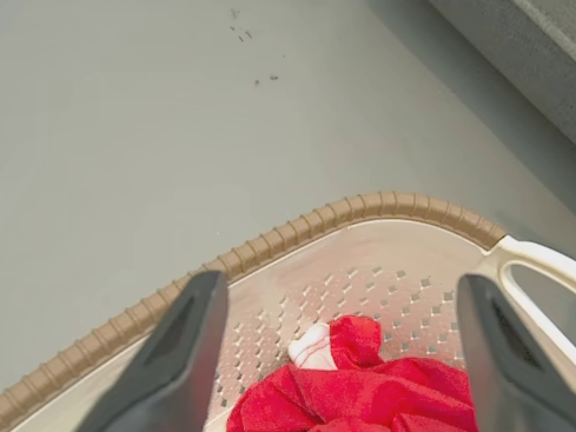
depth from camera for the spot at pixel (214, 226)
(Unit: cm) It's about 40.2 cm away.
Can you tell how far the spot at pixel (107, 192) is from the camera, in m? Depth: 0.405 m.
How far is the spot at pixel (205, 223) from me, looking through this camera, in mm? Around 402 mm.
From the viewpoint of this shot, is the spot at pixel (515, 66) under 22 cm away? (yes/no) no
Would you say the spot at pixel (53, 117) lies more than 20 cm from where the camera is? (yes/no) yes
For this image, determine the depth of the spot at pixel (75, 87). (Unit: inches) It's about 17.6 in away.
